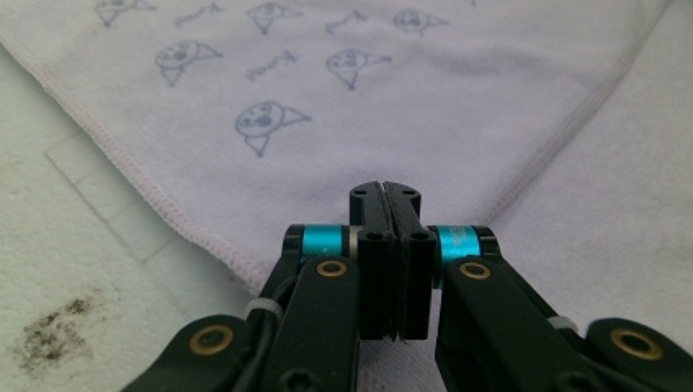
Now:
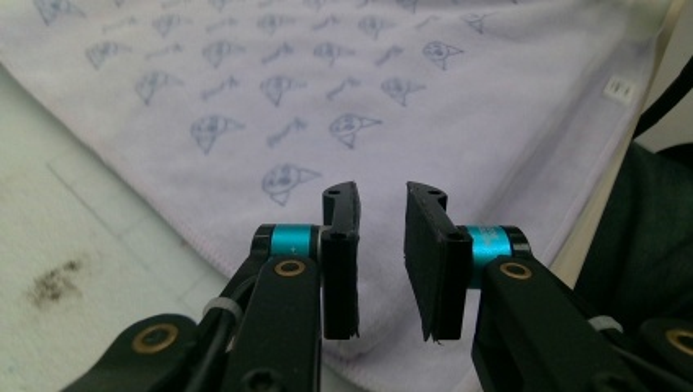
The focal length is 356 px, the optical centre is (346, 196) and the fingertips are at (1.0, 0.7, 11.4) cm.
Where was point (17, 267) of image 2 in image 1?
[0, 306]
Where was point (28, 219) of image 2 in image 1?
[18, 233]
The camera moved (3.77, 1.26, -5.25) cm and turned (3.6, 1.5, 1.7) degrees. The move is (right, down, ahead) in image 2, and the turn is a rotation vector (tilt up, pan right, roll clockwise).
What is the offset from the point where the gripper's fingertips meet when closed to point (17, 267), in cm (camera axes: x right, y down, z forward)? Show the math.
Same point in image 1: (0, 306)
Lens distortion: small
Corrected for the turn = (0, 306) rotated by (-3.6, -1.5, -1.7) degrees = (-23, 345)
Shift in y = 345 - 267 = 78 px
Pixels from centre = 345 - 196 = 149 px
Depth = (focal length × move down - pixels from centre × move ahead) / shift = (356 × 1.26 - 149 × (-5.25)) / 78 = (448.56 - (-782.25)) / 78 = 1230.81 / 78 = 15.8 cm
Right of the camera ≈ -14.8 cm
Down from the camera ≈ 3.2 cm
Offset = (right, down, depth) - fingertips = (-14.8, 3.2, 15.8) - (1.0, 0.7, 11.4) = (-15.8, 2.5, 4.4) cm
If I closed now, would that point be between the fingertips? no
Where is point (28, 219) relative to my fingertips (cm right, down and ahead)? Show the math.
Same point in image 1: (18, 233)
Lens distortion: small
Corrected for the turn = (18, 233) rotated by (-3.6, -1.5, -1.7) degrees = (-1, 267)
Shift in y = 267 - 219 = 48 px
Pixels from centre = 267 - 196 = 71 px
Depth = (focal length × move down - pixels from centre × move ahead) / shift = (356 × 1.26 - 71 × (-5.25)) / 48 = (448.56 - (-372.75)) / 48 = 821.31 / 48 = 17.1 cm
Right of the camera ≈ -15.5 cm
Down from the camera ≈ 1.1 cm
Offset = (right, down, depth) - fingertips = (-15.5, 1.1, 17.1) - (1.0, 0.7, 11.4) = (-16.5, 0.4, 5.7) cm
If I closed now, would that point be between the fingertips? no
